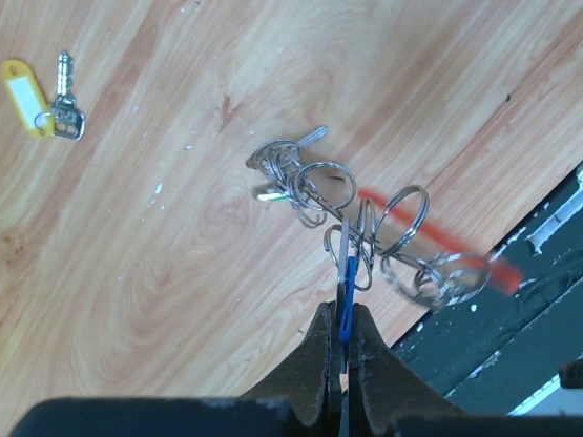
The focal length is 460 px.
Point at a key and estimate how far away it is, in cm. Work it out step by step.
Location: (69, 118)
Edge pixels: (58, 58), (72, 138)
Span in pixels = √((72 - 58)² + (138 - 58)²) = 81 px
Real span ≈ 5.0 cm
Depth = focal length × real span / span in pixels = 460 × 5.0 / 81 = 28.4 cm
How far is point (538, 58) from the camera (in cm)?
28.1
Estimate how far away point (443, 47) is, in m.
0.279
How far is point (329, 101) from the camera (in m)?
0.292
